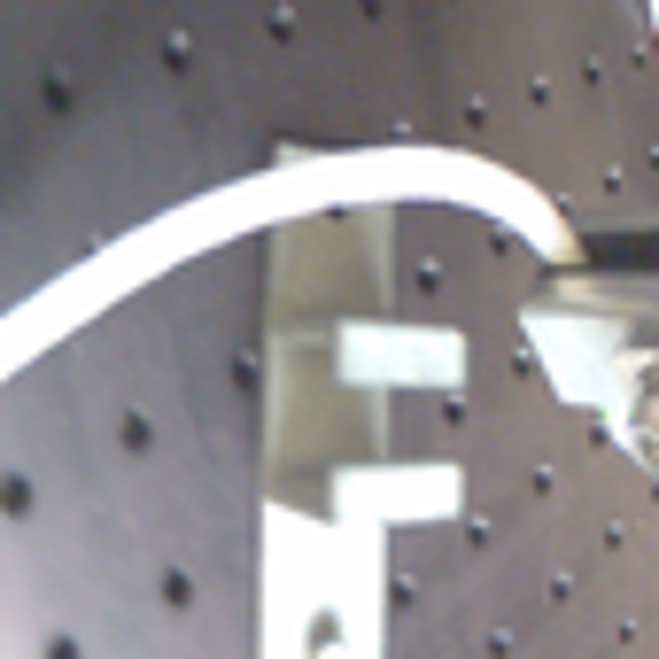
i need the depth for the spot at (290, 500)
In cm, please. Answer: 15.3
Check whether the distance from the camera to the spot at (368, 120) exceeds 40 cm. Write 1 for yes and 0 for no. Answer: 0
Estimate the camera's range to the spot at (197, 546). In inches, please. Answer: 6.0
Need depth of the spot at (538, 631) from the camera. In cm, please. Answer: 20.3
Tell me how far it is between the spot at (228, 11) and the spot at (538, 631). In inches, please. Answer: 5.5
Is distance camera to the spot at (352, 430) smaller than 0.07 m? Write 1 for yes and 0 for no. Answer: 0
